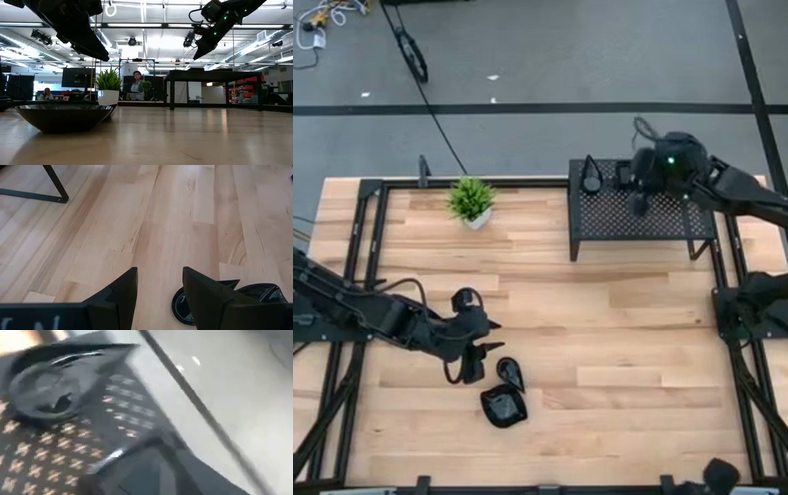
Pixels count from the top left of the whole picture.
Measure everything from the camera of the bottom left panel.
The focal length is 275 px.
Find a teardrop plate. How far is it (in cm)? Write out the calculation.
Position in the image: (63, 375)
Edges: (67, 344), (80, 406)
Apparent size = sqrt((80 - 67)^2 + (406 - 344)^2) = 63 px
Actual size ≈ 4.2 cm
Distance = focal length * actual size / apparent size = 275 * 4.2 / 63 = 18.3 cm
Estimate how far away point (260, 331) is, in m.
2.245
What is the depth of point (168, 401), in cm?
150.9
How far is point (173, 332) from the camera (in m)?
1.793
